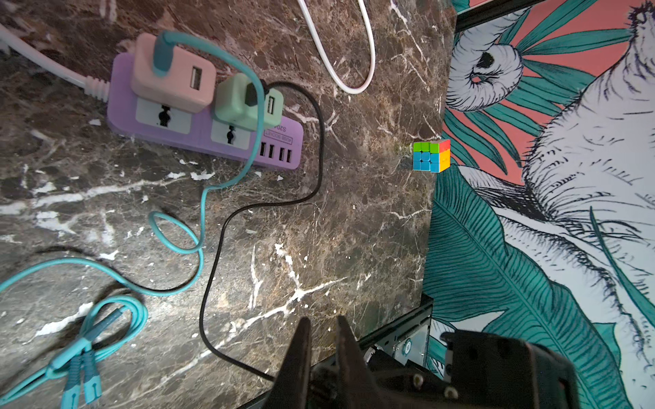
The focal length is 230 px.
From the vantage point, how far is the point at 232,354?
9.98 inches

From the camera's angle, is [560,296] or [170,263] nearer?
[170,263]

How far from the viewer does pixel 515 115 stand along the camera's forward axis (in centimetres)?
54.5

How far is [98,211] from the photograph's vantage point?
6.69 inches

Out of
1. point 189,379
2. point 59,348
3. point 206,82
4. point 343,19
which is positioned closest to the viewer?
point 206,82

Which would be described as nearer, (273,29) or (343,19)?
(273,29)

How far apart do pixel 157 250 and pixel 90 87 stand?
12.0cm

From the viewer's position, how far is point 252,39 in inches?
9.25

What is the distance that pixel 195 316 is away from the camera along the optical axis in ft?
0.734

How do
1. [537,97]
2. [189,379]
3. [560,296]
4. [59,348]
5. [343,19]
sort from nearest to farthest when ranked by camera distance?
[59,348], [189,379], [343,19], [560,296], [537,97]

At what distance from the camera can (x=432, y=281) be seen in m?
0.652

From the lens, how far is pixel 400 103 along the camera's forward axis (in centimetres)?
43.8

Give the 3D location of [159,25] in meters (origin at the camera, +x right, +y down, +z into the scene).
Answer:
(-0.130, -0.130, 0.183)

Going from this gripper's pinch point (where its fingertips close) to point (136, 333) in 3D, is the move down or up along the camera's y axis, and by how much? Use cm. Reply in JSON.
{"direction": "down", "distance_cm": 5.1}

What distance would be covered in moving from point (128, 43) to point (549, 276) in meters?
0.747

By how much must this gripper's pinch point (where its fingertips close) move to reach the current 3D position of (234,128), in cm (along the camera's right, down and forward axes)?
(-7.7, -10.8, 10.7)

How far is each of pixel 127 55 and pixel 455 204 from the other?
2.258 ft

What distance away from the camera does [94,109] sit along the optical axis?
0.163 meters

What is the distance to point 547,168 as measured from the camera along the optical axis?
0.496 metres

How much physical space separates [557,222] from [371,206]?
41.5 centimetres

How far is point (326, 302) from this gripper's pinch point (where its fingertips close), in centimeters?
27.4

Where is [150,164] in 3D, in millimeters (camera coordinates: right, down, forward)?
(-140, -26, 188)

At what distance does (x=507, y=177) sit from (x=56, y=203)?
73.7cm

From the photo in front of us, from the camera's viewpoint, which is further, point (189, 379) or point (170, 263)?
point (189, 379)

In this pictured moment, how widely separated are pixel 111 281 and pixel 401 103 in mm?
474

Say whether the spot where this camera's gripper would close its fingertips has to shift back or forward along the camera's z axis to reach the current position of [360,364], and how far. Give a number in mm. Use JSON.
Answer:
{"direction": "back", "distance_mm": 27}

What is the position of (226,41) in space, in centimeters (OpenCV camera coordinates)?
(-9.1, -14.1, 21.9)
